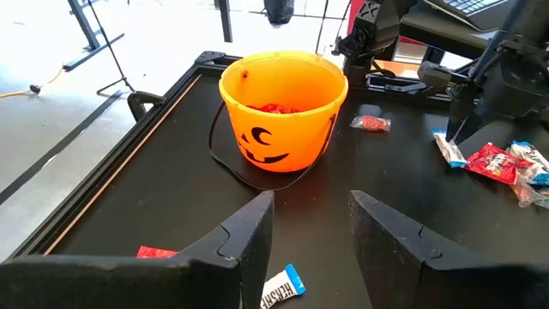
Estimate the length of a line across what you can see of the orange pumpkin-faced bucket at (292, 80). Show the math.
True size ≈ 19.0 cm
Edge pixels: (272, 53), (310, 164)
Size in the image = sqrt((310 - 272)^2 + (164 - 53)^2) = 117 px
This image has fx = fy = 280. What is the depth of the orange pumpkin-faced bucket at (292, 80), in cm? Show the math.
Depth = focal length * true size / size in the image = 280 * 19.0 / 117 = 45.5 cm
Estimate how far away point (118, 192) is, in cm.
42.0
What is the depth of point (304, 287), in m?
0.31
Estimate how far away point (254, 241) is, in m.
0.07
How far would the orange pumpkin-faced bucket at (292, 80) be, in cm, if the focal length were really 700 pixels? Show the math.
Depth = focal length * true size / size in the image = 700 * 19.0 / 117 = 113.7 cm
